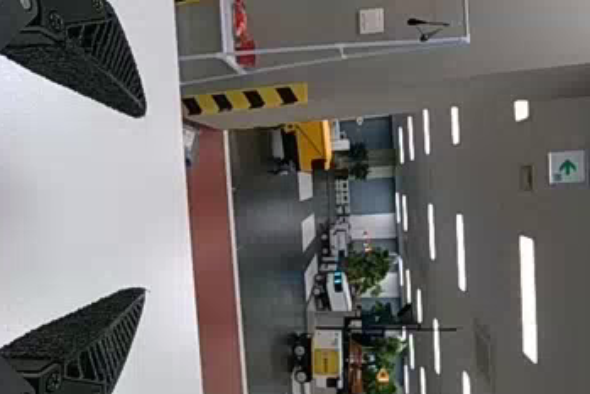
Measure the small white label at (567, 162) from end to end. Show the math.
Physical size ≈ 22.9 cm
Edges: (567, 151), (569, 183)
Size in pixels = √((569 - 567)² + (183 - 151)²) = 32 px
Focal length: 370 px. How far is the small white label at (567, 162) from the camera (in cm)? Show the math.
Depth = focal length × physical size / size in pixels = 370 × 22.9 / 32 = 264.8 cm
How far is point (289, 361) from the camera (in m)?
5.123
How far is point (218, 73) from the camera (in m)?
2.040
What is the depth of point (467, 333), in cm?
587.9
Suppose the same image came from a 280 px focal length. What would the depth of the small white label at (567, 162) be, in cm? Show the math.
Depth = focal length × physical size / size in pixels = 280 × 22.9 / 32 = 200.4 cm
